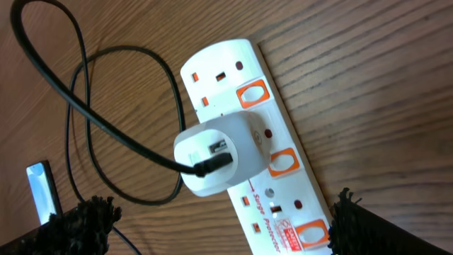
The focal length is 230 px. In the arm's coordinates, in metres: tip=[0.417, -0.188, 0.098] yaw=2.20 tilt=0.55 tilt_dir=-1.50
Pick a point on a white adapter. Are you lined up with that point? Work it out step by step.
White adapter: pixel (230, 134)
Going straight down, the gripper lands at: (270, 167)
Error right in the picture ~ -0.021 m
Error up in the picture ~ 0.023 m
Picture right, in the arm's axes = (cos(yaw), sin(yaw)) = (cos(2.20), sin(2.20)) = (-0.589, 0.808)
Picture up, in the arm's axes = (-sin(yaw), cos(yaw)) = (-0.808, -0.589)
Move = error right * picture right + error up * picture up = -0.021 * (-0.589, 0.808) + 0.023 * (-0.808, -0.589) = (-0.006, -0.031) m
New position = tip + move = (0.417, -0.188) + (-0.006, -0.031) = (0.411, -0.219) m
Length of the move = sqrt((-0.006)**2 + (-0.031)**2) = 0.032 m
Lined up (within 0.02 m)? 0.032 >= 0.02, so no
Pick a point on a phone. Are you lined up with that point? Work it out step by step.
Phone: pixel (41, 181)
Going straight down, the gripper lands at: (270, 167)
Error right in the picture ~ -0.414 m
Error up in the picture ~ -0.105 m
Picture right, in the arm's axes = (cos(yaw), sin(yaw)) = (cos(2.20), sin(2.20)) = (-0.589, 0.808)
Picture up, in the arm's axes = (-sin(yaw), cos(yaw)) = (-0.808, -0.589)
Move = error right * picture right + error up * picture up = -0.414 * (-0.589, 0.808) + (-0.105) * (-0.808, -0.589) = (0.329, -0.273) m
New position = tip + move = (0.417, -0.188) + (0.329, -0.273) = (0.746, -0.461) m
Length of the move = sqrt(0.329**2 + (-0.273)**2) = 0.428 m
Lined up (within 0.02 m)? 0.428 >= 0.02, so no
